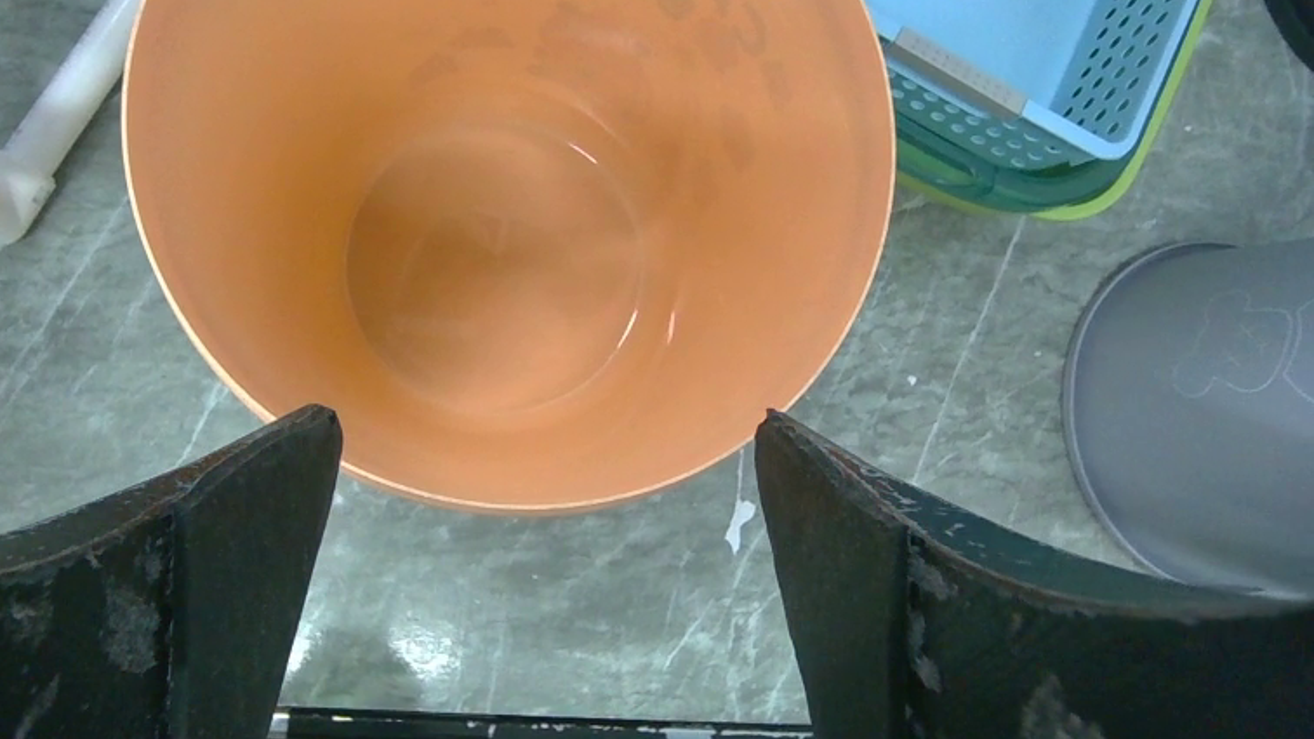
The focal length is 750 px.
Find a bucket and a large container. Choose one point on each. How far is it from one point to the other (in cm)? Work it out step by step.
Bucket: at (508, 133), depth ≈ 47.2 cm
Large container: at (1029, 2), depth ≈ 49.2 cm
Gap in the image plane ≈ 35.6 cm
Depth gap = 49.2 - 47.2 = 2.0 cm
Total distance = √(gap in the image plane² + depth gap²) = √(35.6² + 2.0²) = 35.7 cm
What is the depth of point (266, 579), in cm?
11.5
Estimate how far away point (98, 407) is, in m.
0.424
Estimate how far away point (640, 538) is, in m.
0.464
